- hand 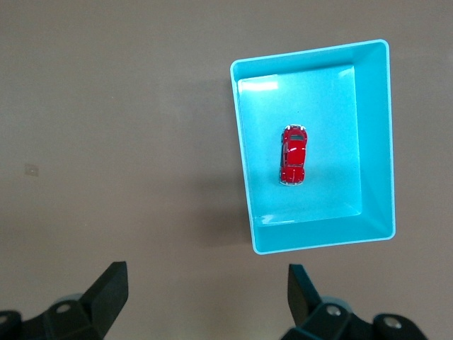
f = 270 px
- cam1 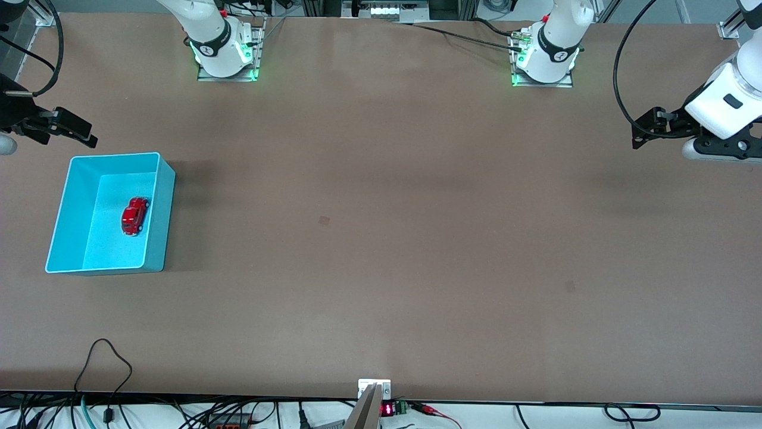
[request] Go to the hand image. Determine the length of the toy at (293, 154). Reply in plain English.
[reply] In the real world, the longest dimension of the toy at (293, 154) is about 10.9 centimeters.
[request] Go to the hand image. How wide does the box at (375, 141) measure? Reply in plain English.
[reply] For the box at (375, 141), the width is 25.8 centimeters.
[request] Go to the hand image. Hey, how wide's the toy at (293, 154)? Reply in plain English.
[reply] In reality, the toy at (293, 154) is 4.3 centimeters wide.
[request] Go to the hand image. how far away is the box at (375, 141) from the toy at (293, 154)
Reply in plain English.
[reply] Measured point to point, the toy at (293, 154) and the box at (375, 141) are 14.0 centimeters apart.
